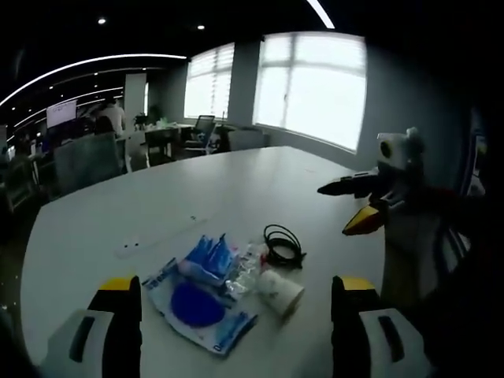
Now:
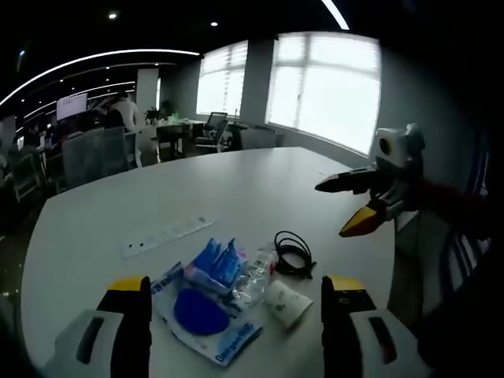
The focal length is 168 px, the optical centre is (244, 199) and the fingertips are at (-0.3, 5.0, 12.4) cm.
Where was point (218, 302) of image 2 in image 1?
[213, 294]
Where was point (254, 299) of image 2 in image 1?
[247, 289]
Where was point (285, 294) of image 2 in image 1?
[276, 283]
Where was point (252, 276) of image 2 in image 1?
[244, 267]
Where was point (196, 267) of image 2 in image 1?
[190, 262]
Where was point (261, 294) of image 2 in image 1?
[254, 283]
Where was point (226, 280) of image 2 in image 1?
[219, 272]
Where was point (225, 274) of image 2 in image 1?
[218, 267]
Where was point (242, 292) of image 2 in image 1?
[235, 282]
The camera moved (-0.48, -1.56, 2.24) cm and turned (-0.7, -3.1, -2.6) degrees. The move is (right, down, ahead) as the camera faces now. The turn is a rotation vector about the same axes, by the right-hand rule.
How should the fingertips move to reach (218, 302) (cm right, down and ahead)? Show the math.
Match in image 1: (213, 294)
Lens distortion: too large to triangulate
Depth by eye ≈ 28.2 cm
Right of the camera ≈ -5.0 cm
Down from the camera ≈ 20.1 cm
From the fingertips = (right, down, depth) − fingertips = (-5.0, 20.1, 28.2) − (-0.3, 5.0, 12.4) = (-4.7, 15.1, 15.8) cm
If I closed now, would that point be between the fingertips? no
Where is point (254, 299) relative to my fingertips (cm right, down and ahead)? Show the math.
Match in image 1: (247, 289)
Lens distortion: too large to triangulate
Depth by eye ≈ 29.5 cm
Right of the camera ≈ 2.1 cm
Down from the camera ≈ 20.1 cm
From the fingertips = (right, down, depth) − fingertips = (2.1, 20.1, 29.5) − (-0.3, 5.0, 12.4) = (2.4, 15.1, 17.1) cm
If I closed now, would that point be between the fingertips? no
